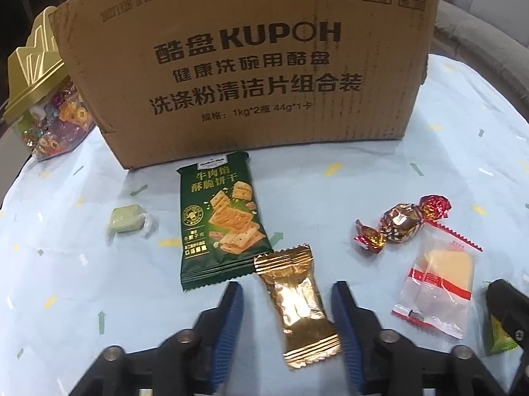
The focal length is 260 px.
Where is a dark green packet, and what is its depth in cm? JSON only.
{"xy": [223, 231], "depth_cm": 13.8}
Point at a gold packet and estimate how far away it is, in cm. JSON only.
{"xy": [286, 271], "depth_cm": 12.6}
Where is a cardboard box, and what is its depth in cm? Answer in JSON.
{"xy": [213, 45], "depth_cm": 11.1}
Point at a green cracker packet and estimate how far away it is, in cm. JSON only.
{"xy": [493, 333], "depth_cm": 9.5}
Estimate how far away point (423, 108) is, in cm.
21.2
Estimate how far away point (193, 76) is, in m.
0.13
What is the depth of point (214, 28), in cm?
10.3
